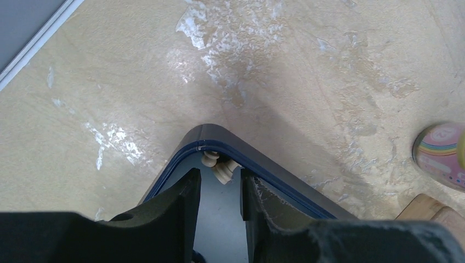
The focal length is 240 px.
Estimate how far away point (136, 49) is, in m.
0.16
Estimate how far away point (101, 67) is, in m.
0.16
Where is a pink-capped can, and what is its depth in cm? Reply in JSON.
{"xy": [438, 150], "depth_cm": 17.1}
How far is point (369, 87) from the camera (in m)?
0.18
